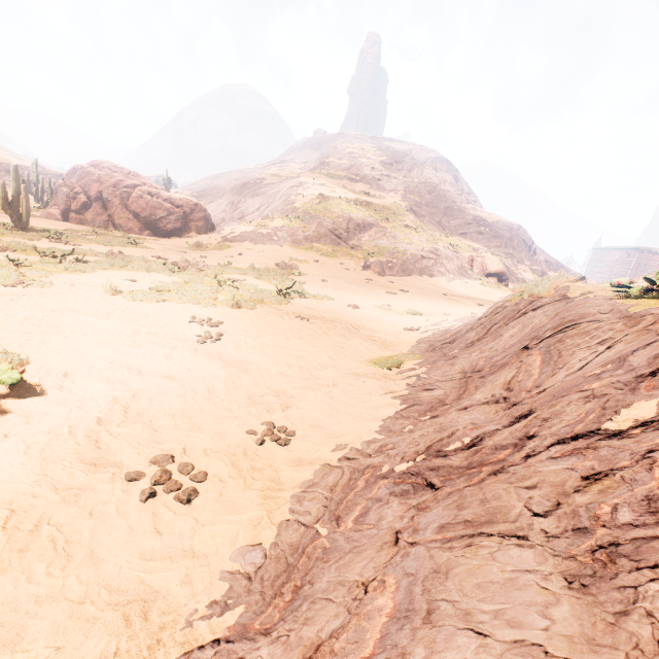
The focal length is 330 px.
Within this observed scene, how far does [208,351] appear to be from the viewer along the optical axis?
249 inches

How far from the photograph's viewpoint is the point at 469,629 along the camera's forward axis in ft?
4.13

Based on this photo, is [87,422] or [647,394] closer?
[647,394]

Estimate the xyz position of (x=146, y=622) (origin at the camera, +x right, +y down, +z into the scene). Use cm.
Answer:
(-107, 171, 192)

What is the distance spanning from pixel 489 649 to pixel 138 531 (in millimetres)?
2565

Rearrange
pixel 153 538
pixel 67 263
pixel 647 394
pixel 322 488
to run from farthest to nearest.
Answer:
pixel 67 263 > pixel 322 488 > pixel 153 538 > pixel 647 394

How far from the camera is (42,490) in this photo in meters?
2.84

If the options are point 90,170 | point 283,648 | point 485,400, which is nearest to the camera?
point 283,648

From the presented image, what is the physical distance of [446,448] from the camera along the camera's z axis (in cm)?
292

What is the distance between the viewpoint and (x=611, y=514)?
1495 millimetres

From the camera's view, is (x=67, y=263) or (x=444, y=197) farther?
(x=444, y=197)

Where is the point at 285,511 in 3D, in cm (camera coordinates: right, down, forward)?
(-37, 154, 279)

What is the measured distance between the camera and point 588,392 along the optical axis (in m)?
2.62

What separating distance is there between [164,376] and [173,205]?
24.3 meters

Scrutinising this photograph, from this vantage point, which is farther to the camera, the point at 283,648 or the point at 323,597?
the point at 323,597

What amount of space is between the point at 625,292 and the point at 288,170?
64.7 m

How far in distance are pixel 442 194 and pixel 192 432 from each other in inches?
2461

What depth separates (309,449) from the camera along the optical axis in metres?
3.64

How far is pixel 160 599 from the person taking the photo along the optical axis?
6.78 ft

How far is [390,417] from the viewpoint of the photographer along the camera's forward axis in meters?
4.08

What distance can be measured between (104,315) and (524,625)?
8.36m

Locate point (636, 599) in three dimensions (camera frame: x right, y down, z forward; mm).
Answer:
(1059, 932, 1136)

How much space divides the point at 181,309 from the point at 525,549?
28.6 feet
